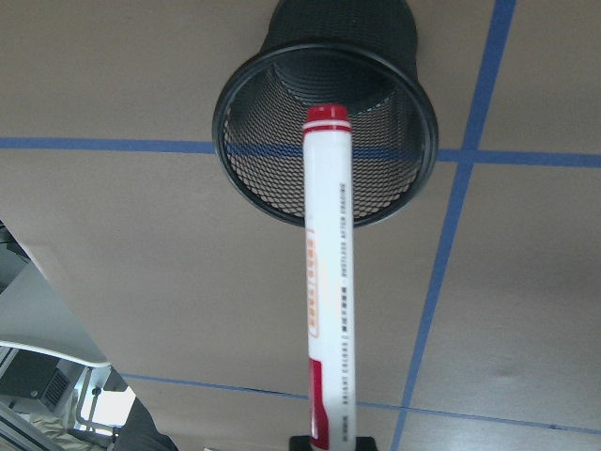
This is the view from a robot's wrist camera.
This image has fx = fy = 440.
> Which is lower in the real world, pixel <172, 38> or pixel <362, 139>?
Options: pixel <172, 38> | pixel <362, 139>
pixel <172, 38>
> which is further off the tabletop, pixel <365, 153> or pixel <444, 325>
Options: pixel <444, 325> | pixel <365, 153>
pixel <365, 153>
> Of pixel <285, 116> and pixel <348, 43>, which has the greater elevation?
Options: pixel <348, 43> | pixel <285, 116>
pixel <348, 43>
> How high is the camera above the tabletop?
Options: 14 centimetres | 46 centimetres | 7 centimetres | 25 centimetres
25 centimetres
